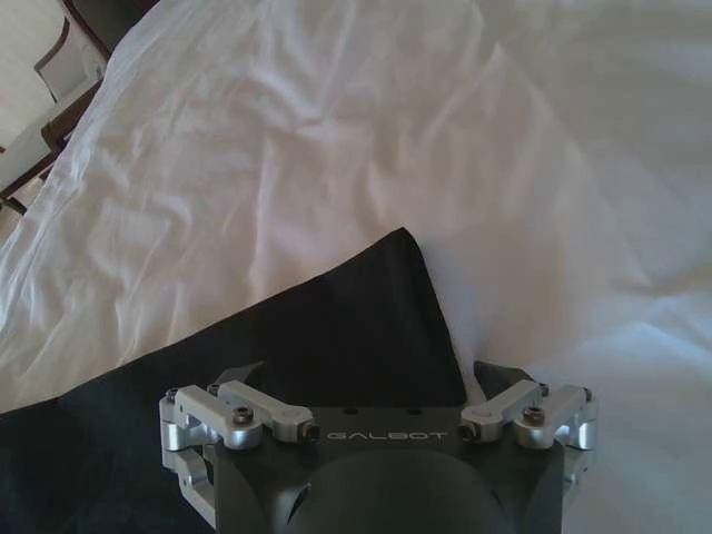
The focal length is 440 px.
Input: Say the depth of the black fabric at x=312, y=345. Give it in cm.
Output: 24cm
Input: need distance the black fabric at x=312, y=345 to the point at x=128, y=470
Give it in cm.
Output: 15cm
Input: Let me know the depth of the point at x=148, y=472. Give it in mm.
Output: 263mm
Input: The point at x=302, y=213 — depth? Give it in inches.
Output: 13in
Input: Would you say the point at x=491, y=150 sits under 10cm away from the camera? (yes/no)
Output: no
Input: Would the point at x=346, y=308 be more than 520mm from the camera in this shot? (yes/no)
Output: no
